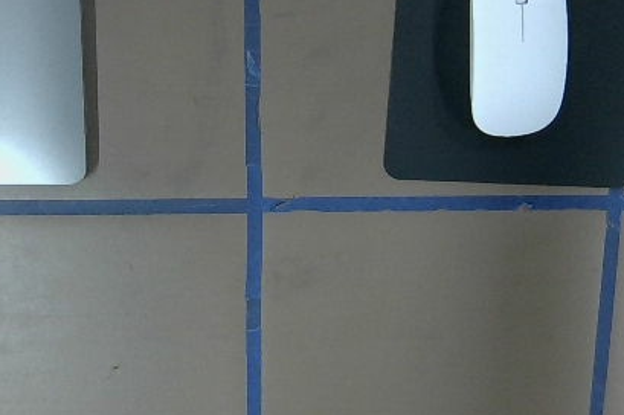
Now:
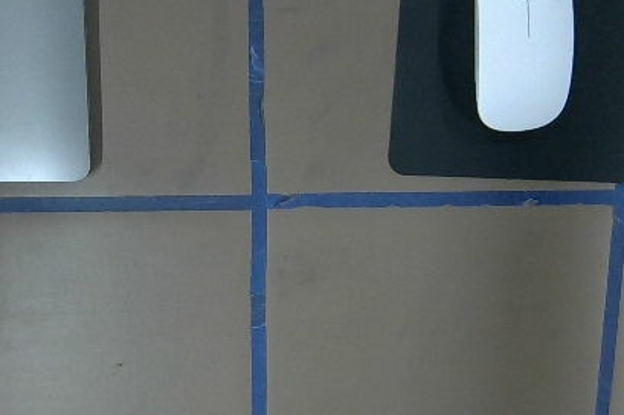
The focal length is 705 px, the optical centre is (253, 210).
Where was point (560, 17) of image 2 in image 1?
[555, 23]
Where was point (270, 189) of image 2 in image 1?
[266, 193]
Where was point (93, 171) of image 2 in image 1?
[89, 174]
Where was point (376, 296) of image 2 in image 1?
[371, 300]
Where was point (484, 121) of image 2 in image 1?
[479, 126]
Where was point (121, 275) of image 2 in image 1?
[117, 278]
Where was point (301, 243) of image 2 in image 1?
[296, 246]
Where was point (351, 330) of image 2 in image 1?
[346, 333]
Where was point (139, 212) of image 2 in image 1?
[135, 215]
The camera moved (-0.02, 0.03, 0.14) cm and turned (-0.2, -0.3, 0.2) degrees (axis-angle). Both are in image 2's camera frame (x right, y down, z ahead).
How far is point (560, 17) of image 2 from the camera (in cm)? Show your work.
Same point in image 1: (555, 23)
Lens distortion: small
Corrected for the turn = (555, 23) rotated by (0.2, 0.3, -0.2) degrees = (559, 19)
Disparity in y = 19 - 17 = 2 px, too small to triangulate
Depth ≈ 41.7 cm
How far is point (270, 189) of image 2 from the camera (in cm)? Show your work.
Same point in image 1: (266, 193)
Lens distortion: small
Corrected for the turn = (266, 193) rotated by (0.2, 0.3, -0.2) degrees = (270, 190)
Disparity in y = 190 - 189 = 1 px, too small to triangulate
Depth ≈ 45.7 cm
